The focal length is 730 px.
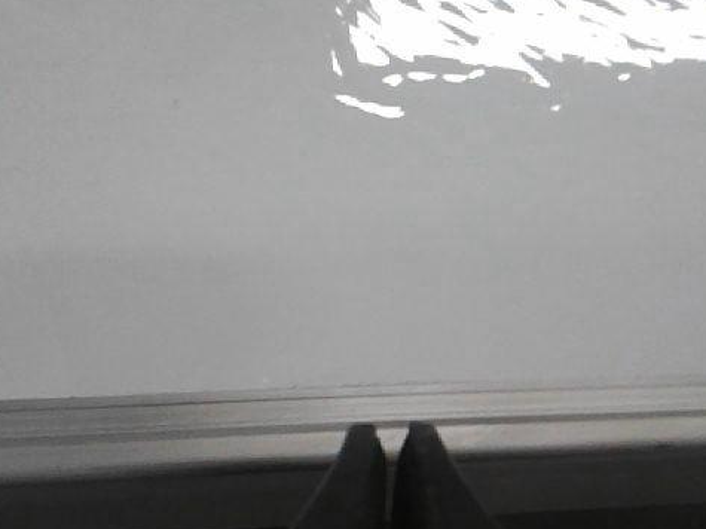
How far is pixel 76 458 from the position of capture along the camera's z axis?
0.553 feet

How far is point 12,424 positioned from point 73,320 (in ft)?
0.089

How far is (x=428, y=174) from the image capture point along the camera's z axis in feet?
0.634

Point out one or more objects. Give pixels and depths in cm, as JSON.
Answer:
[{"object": "whiteboard", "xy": [216, 210], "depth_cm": 18.7}]

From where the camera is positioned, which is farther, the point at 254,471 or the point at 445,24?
the point at 445,24

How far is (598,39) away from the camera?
204 mm

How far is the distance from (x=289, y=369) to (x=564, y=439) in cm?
7.2

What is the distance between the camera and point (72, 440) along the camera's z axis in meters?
0.177

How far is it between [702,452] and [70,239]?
0.545ft

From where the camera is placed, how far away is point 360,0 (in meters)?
0.197

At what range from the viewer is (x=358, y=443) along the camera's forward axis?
103 millimetres

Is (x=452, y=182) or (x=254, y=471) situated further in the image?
(x=452, y=182)

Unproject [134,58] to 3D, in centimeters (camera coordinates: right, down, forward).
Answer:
(-5.5, -5.2, 19.0)

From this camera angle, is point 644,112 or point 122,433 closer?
point 122,433

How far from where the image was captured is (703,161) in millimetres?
201

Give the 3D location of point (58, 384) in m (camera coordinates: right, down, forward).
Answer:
(-0.069, 0.028, 0.178)

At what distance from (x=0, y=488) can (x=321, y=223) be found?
0.308 ft

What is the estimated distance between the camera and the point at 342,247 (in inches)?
7.43
